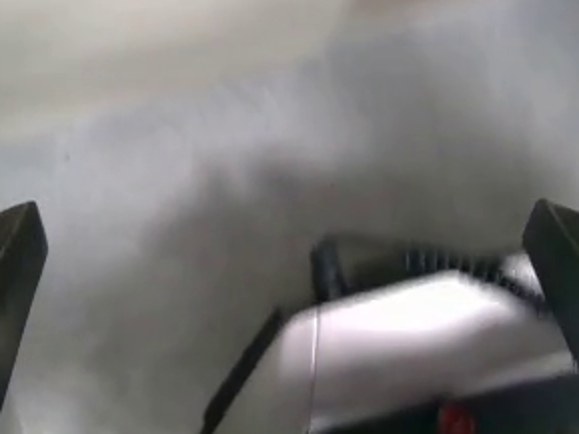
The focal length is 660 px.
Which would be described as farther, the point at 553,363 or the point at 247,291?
the point at 247,291

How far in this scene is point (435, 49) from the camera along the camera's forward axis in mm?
778

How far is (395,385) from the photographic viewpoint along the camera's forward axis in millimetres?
534

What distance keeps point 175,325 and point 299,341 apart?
0.273 m

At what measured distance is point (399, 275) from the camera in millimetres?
543

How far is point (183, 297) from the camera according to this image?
0.758 meters

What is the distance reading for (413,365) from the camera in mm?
534

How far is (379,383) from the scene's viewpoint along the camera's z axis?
1.749 feet

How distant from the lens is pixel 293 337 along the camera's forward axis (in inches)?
20.83

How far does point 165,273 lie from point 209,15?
36.1 cm

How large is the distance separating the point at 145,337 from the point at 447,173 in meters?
0.402

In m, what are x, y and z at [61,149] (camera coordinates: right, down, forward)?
(-0.259, -0.077, 0.731)

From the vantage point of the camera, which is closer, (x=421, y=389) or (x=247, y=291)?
(x=421, y=389)

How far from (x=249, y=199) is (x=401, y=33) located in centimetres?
25.9

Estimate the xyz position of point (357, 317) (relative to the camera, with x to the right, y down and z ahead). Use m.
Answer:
(0.054, 0.081, 0.529)

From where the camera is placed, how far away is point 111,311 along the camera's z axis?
2.460 ft

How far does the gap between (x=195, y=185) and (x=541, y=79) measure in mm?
418

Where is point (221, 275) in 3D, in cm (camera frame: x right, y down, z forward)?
(-8.0, 6.9, 76.1)

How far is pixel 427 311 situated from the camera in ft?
1.740

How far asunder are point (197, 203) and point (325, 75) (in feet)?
0.681

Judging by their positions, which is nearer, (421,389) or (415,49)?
(421,389)
